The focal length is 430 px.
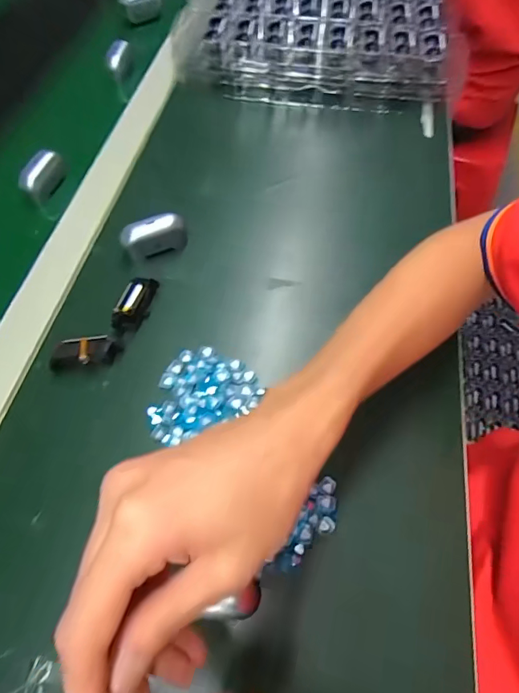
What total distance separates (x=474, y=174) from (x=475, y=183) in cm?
1.9

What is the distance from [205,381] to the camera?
0.34 meters

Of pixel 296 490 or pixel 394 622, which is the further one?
pixel 394 622

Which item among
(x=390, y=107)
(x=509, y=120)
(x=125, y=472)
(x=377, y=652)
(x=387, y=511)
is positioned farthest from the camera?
(x=509, y=120)

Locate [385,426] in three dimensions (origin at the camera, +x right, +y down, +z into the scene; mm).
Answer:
(116, 74, 394)

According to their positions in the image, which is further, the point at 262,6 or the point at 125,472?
the point at 262,6

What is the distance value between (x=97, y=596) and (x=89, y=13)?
147.5cm

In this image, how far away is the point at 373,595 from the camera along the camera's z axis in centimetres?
32.2

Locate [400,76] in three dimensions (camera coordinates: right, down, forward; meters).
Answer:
(0.165, -0.314, 0.502)

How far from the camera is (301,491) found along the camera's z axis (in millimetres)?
192

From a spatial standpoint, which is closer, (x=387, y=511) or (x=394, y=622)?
(x=394, y=622)

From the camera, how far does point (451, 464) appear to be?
36.5cm

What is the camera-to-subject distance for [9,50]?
116.7 centimetres

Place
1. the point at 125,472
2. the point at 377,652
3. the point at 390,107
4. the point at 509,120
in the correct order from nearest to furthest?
the point at 125,472, the point at 377,652, the point at 390,107, the point at 509,120

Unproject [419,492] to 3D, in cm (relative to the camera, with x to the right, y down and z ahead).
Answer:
(13.6, 12.4, 36.5)

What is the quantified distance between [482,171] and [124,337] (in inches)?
35.48

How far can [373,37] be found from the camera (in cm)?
51.5

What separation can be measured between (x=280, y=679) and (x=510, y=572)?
175 mm

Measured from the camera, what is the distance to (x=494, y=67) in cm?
75.9

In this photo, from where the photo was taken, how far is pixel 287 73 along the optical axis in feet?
1.69

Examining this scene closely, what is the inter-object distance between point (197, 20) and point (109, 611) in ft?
2.03

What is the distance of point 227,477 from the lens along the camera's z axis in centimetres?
17.0

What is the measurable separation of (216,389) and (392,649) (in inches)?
8.51
